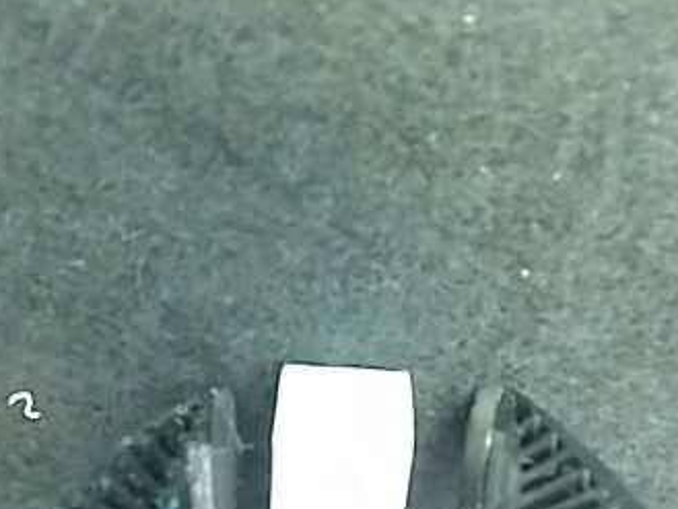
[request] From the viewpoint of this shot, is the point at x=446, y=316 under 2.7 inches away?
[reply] no
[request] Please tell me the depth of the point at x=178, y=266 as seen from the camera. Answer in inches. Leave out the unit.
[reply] 4.9
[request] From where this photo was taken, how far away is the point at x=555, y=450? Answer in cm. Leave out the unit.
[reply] 11.1
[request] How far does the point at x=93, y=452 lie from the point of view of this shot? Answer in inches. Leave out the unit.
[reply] 5.4
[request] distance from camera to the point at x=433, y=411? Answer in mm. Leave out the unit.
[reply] 133
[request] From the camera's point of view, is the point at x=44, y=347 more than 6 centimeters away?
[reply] yes
